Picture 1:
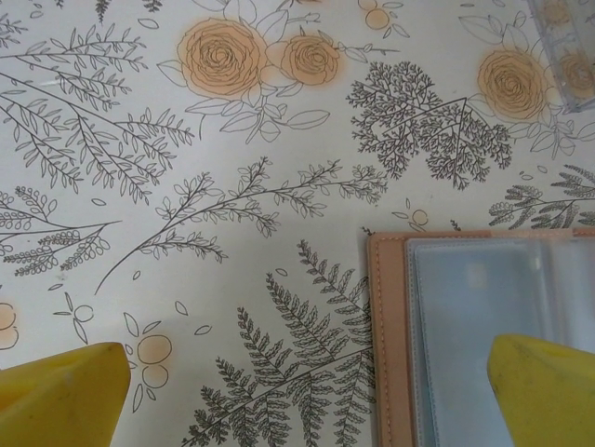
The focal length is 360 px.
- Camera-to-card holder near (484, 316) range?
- Around 162mm
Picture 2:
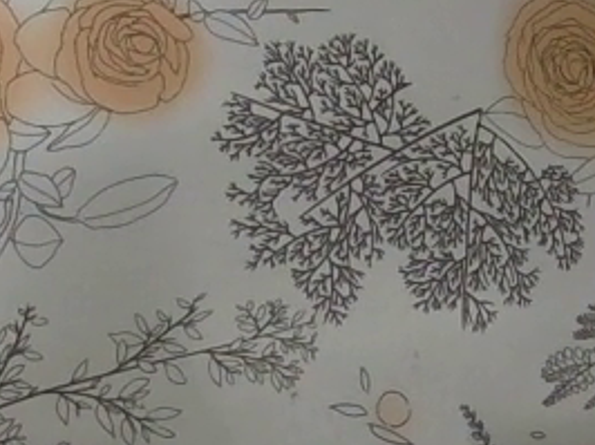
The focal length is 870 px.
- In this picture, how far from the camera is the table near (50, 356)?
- Around 159mm
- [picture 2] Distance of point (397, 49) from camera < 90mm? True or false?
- False
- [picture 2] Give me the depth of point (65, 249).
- Around 163mm
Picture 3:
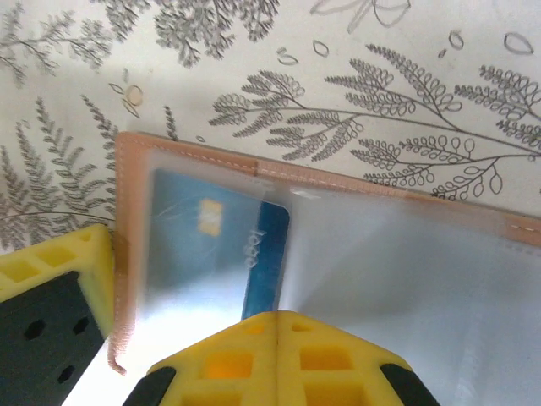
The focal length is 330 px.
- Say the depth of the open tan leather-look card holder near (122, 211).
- Around 135mm
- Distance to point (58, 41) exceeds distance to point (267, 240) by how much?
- Around 25mm
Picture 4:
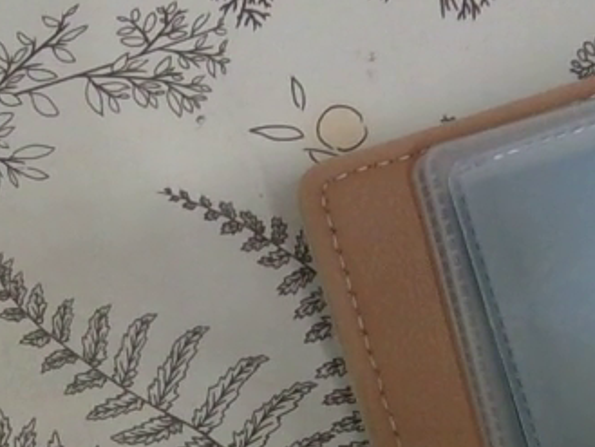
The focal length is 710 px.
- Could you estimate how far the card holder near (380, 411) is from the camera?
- Around 101mm
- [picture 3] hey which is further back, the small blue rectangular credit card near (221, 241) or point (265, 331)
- The small blue rectangular credit card near (221, 241)
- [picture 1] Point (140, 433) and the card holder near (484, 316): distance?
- Around 150mm
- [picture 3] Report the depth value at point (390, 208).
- Around 93mm
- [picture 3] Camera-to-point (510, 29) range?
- Around 77mm
